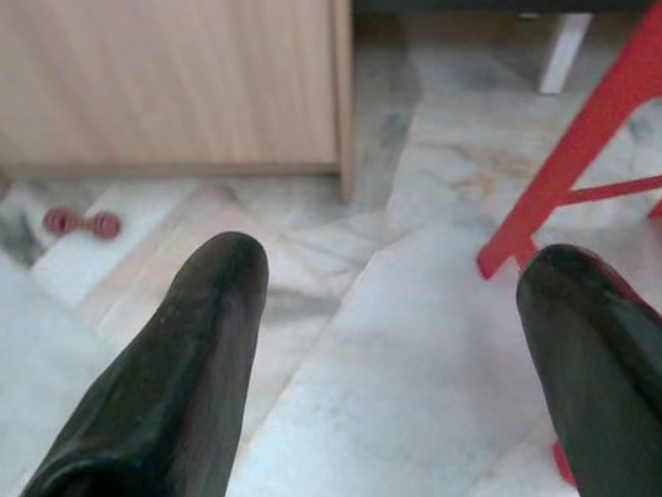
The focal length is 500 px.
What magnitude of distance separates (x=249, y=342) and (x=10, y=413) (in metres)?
0.712

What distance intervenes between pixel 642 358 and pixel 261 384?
0.624 meters

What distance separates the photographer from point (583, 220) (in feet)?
2.544

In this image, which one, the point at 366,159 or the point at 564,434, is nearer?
the point at 564,434

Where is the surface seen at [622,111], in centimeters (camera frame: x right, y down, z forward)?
(25.4, -12.0, 41.6)

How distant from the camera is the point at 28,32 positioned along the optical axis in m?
0.563

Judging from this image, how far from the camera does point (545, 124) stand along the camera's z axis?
2.862 feet

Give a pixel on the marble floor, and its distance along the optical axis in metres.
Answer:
(368,363), 0.656 metres

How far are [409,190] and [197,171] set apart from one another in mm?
336

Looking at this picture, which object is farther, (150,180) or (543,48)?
(543,48)

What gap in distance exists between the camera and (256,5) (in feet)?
1.721

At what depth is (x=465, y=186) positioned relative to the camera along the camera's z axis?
2.657 feet

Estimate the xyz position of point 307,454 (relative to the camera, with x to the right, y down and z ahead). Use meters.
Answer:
(-0.029, 0.248, 0.601)

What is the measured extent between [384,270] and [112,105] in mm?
427

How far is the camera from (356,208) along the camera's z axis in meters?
0.798

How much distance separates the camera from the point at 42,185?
86.5 centimetres

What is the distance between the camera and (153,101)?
2.098 feet

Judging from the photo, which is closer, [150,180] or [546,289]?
[546,289]
